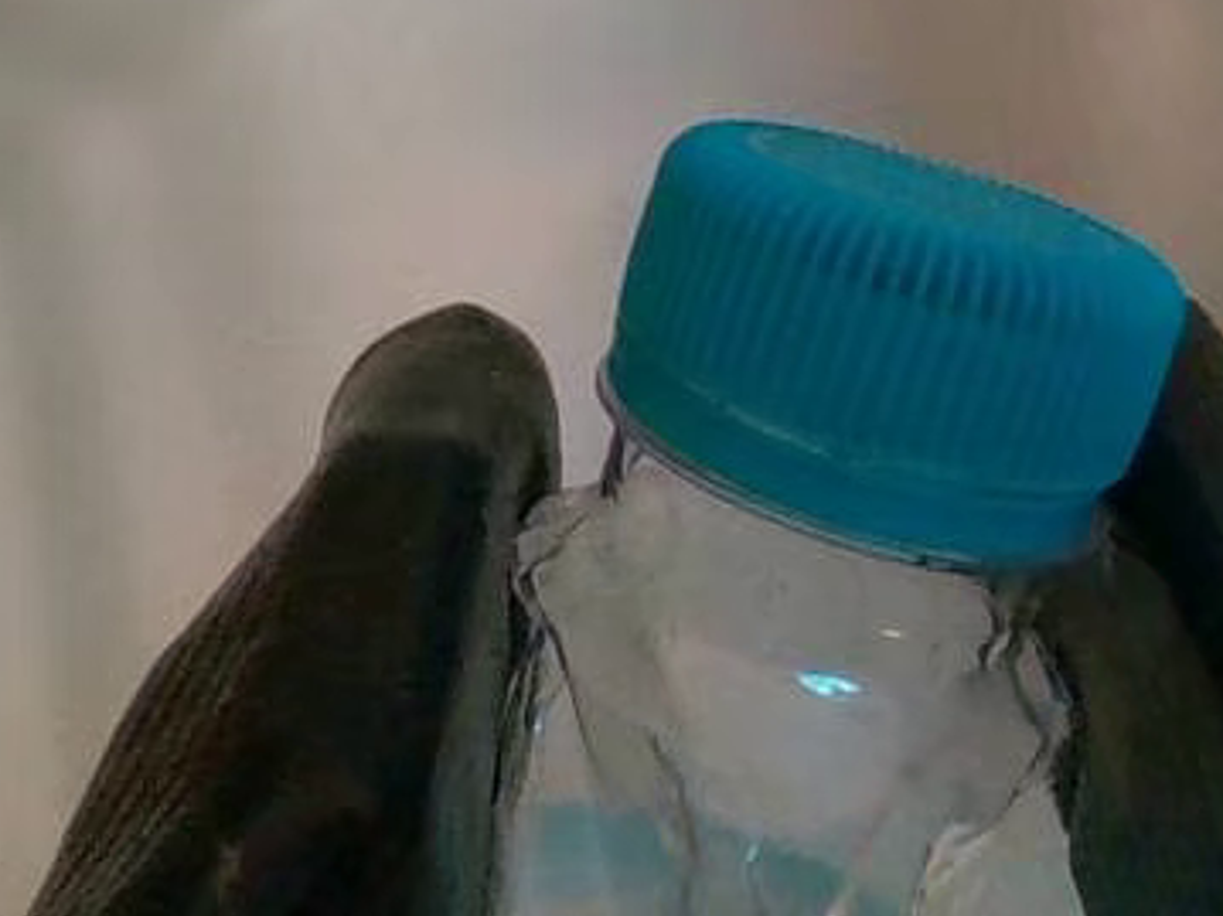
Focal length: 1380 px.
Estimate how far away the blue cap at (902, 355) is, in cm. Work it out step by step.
Physical size ≈ 2.8 cm
Endpoints: (628, 271), (1142, 429)
Size in pixels = √((1142 − 628)² + (429 − 271)²) = 538 px
Distance = focal length × physical size / size in pixels = 1380 × 2.8 / 538 = 7.2 cm
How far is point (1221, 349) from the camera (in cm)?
8.2
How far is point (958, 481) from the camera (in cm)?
6.9
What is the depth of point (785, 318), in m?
0.068
